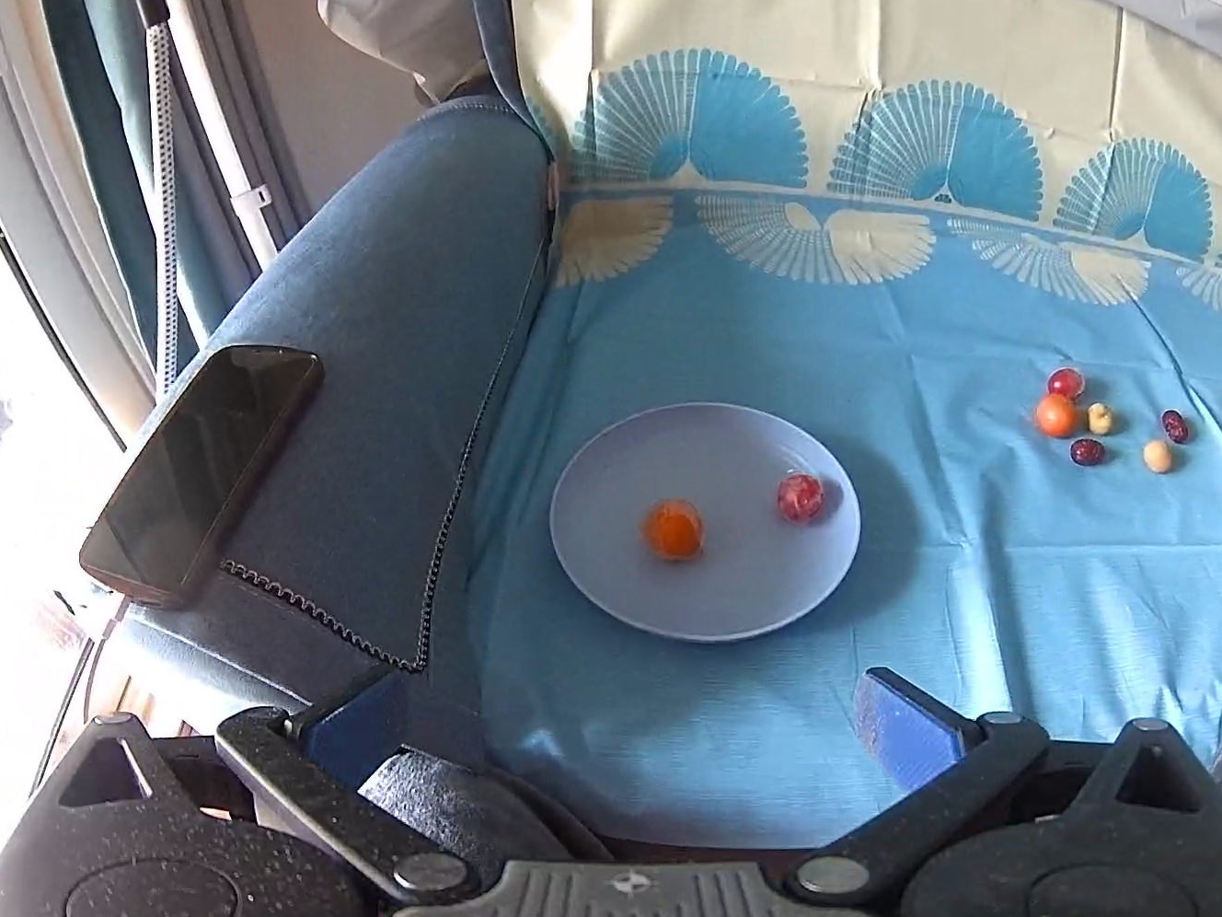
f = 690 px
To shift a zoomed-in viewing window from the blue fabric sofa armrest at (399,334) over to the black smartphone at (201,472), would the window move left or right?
Left
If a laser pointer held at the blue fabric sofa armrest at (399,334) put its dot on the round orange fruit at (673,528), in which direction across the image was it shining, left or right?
Right
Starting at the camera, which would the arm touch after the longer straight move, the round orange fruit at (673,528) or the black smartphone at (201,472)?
The round orange fruit
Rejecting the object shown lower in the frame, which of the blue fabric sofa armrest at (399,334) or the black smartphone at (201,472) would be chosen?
The blue fabric sofa armrest
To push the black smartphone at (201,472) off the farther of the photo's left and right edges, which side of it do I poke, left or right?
Left
